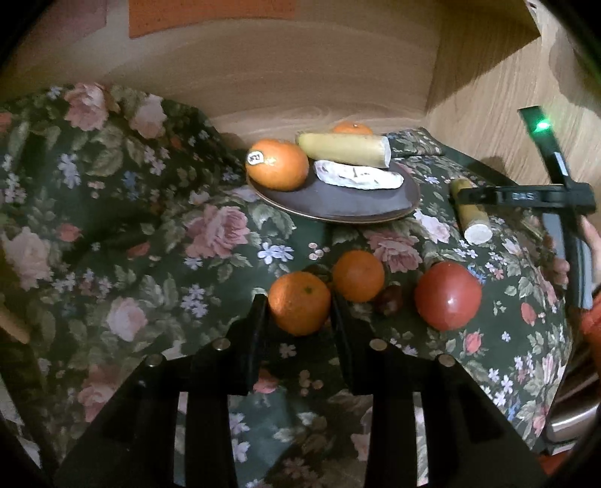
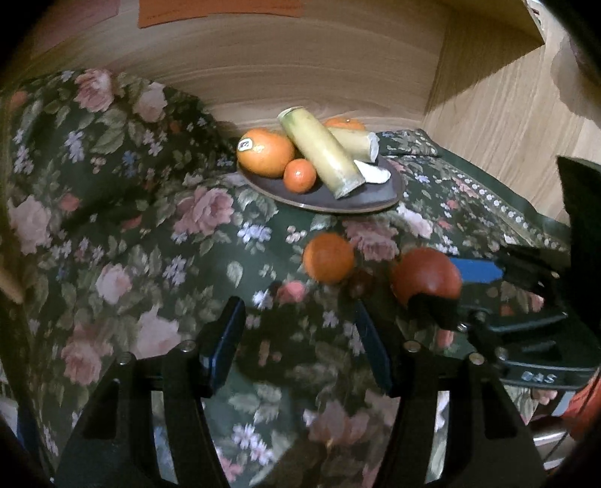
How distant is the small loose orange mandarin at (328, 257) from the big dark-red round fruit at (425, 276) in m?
0.066
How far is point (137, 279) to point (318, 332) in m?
0.144
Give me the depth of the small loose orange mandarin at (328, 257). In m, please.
0.155
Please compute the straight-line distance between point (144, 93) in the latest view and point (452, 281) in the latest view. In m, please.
0.306
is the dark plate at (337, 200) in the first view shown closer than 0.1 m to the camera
nope
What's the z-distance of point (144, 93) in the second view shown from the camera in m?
0.153
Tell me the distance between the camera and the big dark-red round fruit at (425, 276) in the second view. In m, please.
0.129
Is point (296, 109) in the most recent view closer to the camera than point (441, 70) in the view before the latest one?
yep
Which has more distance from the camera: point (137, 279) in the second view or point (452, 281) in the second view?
point (137, 279) in the second view
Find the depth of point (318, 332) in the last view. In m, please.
0.142
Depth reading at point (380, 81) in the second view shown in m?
0.317
